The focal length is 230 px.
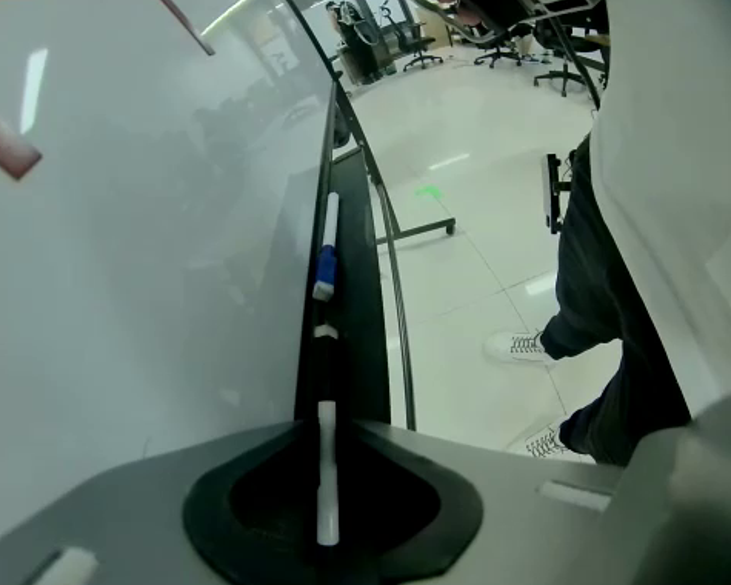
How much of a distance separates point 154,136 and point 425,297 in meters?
1.08

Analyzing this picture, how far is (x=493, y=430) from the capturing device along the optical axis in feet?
2.30

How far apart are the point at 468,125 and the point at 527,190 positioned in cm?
102.6

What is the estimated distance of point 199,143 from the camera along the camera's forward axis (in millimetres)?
80

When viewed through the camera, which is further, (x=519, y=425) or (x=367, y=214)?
(x=519, y=425)

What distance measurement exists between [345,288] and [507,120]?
246.9 centimetres

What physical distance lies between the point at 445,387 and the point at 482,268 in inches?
22.31

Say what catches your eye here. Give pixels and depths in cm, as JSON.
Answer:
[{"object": "blue cap", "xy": [327, 271], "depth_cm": 15.1}, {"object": "whiteboard marker", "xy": [325, 501], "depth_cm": 9.2}, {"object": "tray", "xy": [362, 288], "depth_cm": 14.3}]

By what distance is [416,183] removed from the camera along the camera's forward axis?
1.56m

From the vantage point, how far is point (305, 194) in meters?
0.18

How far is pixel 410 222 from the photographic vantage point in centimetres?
137.2

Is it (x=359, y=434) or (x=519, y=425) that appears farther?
(x=519, y=425)

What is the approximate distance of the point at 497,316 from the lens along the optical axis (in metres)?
0.91

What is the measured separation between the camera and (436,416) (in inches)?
31.20

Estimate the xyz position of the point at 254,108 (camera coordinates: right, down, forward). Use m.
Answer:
(-0.075, -0.136, 0.133)

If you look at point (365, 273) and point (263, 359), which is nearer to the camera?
point (263, 359)

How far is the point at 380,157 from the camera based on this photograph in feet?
6.23

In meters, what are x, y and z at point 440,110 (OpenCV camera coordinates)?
(0.845, -1.917, 2.107)
